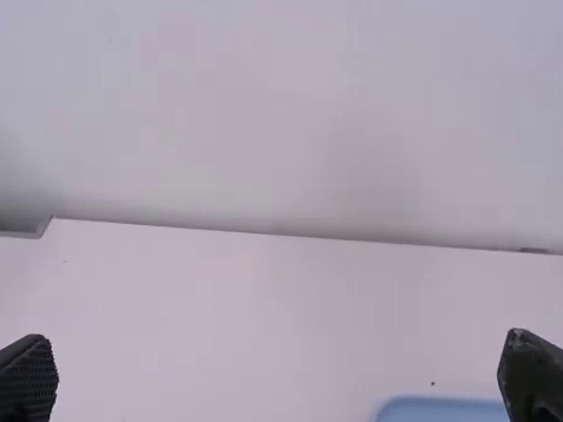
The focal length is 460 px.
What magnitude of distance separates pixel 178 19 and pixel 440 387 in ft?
1.24

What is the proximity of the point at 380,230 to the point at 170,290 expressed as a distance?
0.794 ft

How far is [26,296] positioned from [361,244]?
1.103 feet

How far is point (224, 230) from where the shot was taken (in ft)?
1.74

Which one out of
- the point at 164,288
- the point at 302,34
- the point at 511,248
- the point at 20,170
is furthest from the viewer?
the point at 511,248

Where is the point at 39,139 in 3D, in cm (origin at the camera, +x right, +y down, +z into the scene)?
(-24.1, -7.1, 45.2)

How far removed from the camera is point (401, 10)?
37.1cm

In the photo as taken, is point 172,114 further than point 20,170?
No

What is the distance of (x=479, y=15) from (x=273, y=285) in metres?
0.30

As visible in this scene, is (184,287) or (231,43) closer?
(231,43)

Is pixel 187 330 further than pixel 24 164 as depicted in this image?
No

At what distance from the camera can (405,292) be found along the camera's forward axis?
1.543 ft

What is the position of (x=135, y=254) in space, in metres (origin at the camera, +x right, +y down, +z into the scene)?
(-0.148, 0.043, 0.469)

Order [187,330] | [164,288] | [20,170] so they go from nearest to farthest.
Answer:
1. [187,330]
2. [164,288]
3. [20,170]

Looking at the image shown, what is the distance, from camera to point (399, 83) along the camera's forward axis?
413mm

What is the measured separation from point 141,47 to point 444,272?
0.37 meters

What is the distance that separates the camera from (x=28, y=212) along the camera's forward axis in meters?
0.52

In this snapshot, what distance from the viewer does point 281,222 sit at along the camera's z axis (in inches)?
20.56

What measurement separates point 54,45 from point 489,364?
474 millimetres

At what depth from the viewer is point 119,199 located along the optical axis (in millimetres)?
502

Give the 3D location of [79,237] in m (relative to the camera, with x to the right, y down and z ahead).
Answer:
(-0.209, 0.027, 0.477)

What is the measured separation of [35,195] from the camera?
499 millimetres

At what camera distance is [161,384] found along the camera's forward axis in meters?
0.37
